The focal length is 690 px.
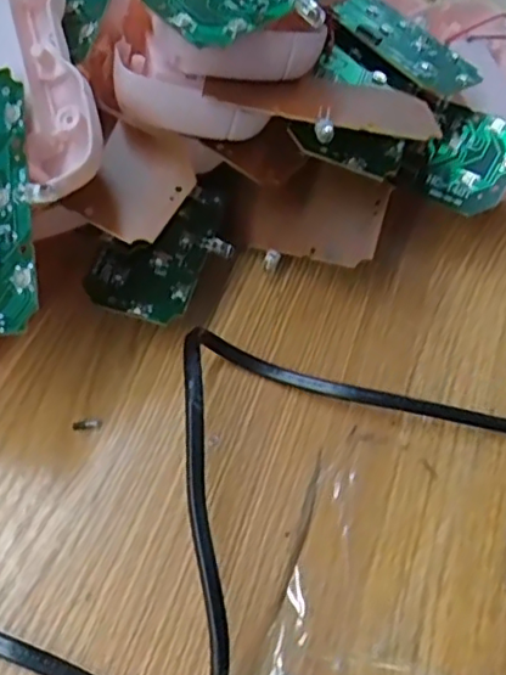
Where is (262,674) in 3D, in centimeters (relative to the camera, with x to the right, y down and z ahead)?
(0.2, 8.9, 19.0)

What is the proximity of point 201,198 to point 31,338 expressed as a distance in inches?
3.17

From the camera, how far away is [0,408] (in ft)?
0.741

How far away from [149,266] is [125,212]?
3.3 cm

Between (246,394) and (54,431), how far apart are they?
0.065m

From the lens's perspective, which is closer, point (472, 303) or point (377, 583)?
point (377, 583)

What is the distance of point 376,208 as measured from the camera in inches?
9.72

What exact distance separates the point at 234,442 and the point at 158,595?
0.173 ft

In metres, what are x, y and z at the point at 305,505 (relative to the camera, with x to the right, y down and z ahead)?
(0.016, 0.052, 0.220)

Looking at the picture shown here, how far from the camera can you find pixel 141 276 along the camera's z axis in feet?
0.781

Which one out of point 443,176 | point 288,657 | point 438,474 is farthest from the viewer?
point 443,176

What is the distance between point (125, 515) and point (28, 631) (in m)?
0.040

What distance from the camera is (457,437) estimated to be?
0.778 ft

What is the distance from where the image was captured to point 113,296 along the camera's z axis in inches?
9.11

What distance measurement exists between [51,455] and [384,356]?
0.121 m

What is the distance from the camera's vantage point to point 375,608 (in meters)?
0.205

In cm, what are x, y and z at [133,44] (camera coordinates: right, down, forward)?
(-4.0, -9.9, 22.4)

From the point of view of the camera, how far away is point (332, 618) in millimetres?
202

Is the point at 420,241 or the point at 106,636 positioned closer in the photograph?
the point at 106,636

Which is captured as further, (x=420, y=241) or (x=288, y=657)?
(x=420, y=241)

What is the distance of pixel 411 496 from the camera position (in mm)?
225

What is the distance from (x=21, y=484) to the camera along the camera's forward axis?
21.2cm

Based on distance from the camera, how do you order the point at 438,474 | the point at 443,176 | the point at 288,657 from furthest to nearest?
the point at 443,176
the point at 438,474
the point at 288,657
